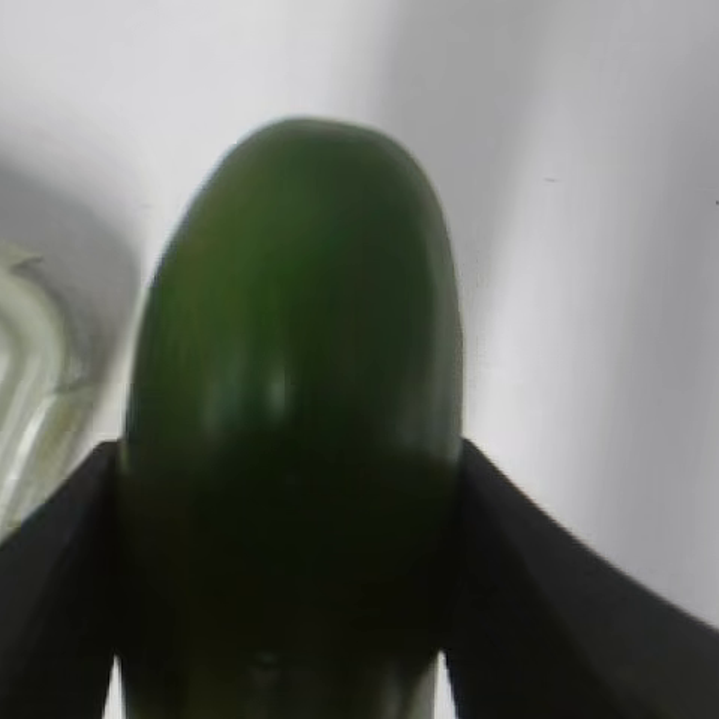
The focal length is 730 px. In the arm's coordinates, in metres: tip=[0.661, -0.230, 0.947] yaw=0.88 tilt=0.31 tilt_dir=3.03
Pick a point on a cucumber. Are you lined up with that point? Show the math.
Cucumber: at (291, 406)
Going straight down, the gripper lands at: (280, 486)
Offset right in the picture ≈ 0.006 m
Offset up in the picture ≈ 0.022 m
Picture right, in the arm's axes = (cos(yaw), sin(yaw)) = (cos(0.88), sin(0.88)) = (0.637, 0.771)
Picture up, in the arm's axes = (-sin(yaw), cos(yaw)) = (-0.771, 0.637)
Move = offset right × picture right + offset up × picture up = 0.006 × (0.637, 0.771) + 0.022 × (-0.771, 0.637) = (-0.013, 0.019) m
New position = tip + move = (0.661, -0.230) + (-0.013, 0.019) = (0.648, -0.211) m
Length of the move = √((-0.013)² + 0.019²) = 0.023 m
Lined up (within 0.02 m)? 0.023 ≥ 0.02, so no
